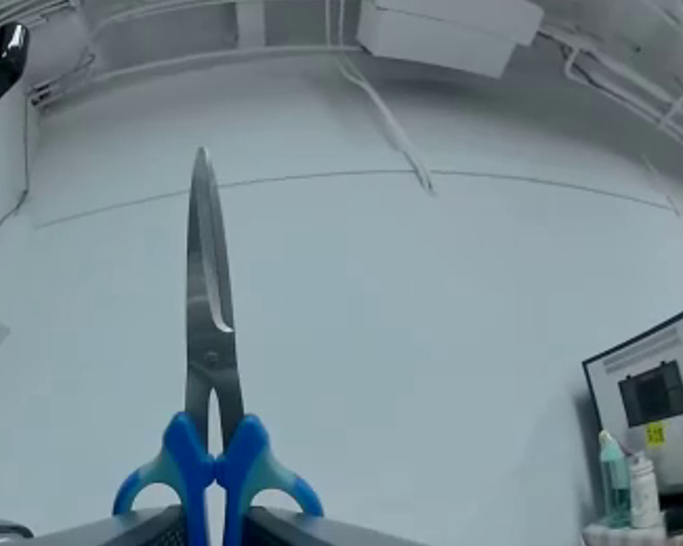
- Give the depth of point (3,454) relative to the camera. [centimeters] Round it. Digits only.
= 46
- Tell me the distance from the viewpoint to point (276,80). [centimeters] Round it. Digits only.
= 171
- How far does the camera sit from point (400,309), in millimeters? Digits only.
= 1050
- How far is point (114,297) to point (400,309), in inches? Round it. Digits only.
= 37
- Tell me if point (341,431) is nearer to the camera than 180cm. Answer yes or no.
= yes
